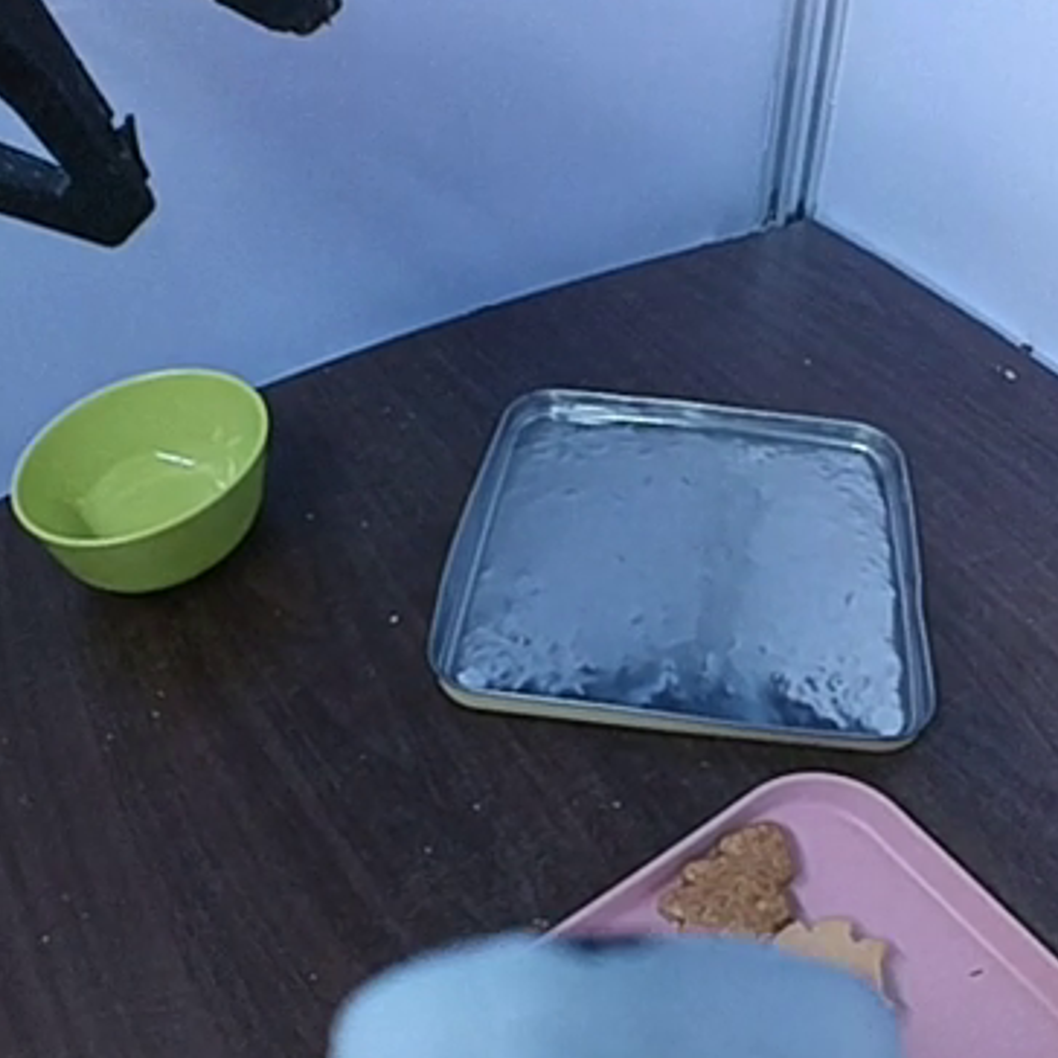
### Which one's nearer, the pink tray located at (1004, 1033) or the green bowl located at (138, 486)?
The pink tray is nearer the lens.

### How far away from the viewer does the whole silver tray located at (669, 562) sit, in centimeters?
About 39.9 centimeters from the camera.

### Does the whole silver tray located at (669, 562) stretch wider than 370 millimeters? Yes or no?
no

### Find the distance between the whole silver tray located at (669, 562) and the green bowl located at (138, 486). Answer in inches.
Estimated: 9.4 inches.

